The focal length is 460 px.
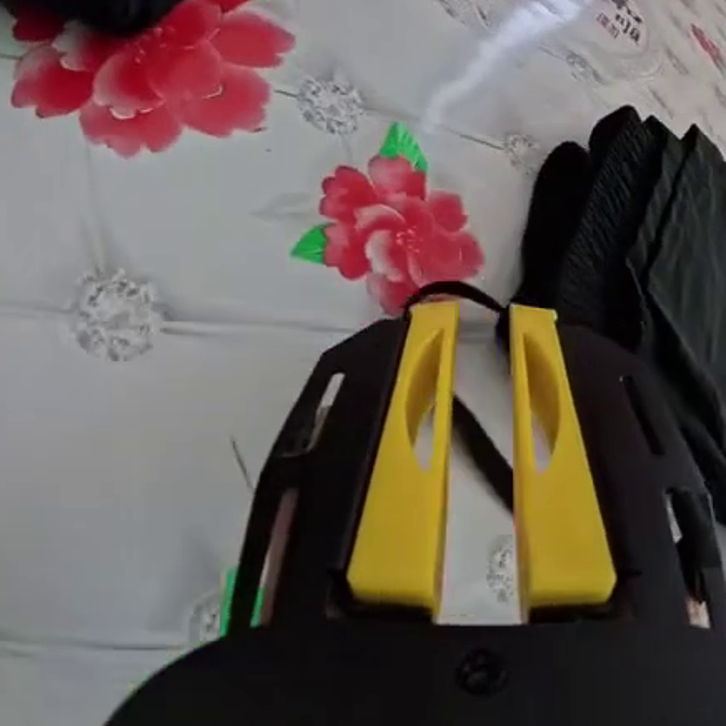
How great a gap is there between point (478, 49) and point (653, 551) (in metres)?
0.329

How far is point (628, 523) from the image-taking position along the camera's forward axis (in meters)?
0.063

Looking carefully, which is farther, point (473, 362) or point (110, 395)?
point (473, 362)

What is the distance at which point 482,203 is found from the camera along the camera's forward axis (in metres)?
0.247

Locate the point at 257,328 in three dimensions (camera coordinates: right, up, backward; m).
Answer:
(-0.044, 0.014, -0.196)

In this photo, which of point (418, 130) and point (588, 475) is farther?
point (418, 130)

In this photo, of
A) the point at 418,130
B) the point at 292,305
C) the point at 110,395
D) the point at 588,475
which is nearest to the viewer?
the point at 588,475

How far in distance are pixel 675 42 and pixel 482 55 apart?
1.314 feet

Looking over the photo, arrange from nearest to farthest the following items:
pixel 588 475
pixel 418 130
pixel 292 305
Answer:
1. pixel 588 475
2. pixel 292 305
3. pixel 418 130

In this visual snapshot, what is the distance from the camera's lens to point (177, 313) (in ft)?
0.611

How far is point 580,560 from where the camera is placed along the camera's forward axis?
6.1cm

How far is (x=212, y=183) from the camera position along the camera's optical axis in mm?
199

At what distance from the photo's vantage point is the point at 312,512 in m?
0.076

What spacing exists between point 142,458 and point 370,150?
0.585 feet

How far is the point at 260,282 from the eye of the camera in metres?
0.200

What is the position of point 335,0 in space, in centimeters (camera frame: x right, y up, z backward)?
(-3.1, 22.0, -23.9)

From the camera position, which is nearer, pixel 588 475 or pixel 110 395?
pixel 588 475

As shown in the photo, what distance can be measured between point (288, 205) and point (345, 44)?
0.116 meters

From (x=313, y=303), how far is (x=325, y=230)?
0.036 metres

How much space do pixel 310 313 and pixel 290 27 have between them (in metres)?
0.168

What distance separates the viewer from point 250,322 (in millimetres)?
196

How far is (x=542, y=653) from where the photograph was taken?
0.158 ft

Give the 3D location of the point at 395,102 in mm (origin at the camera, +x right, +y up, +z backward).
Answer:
(12, 146, -239)
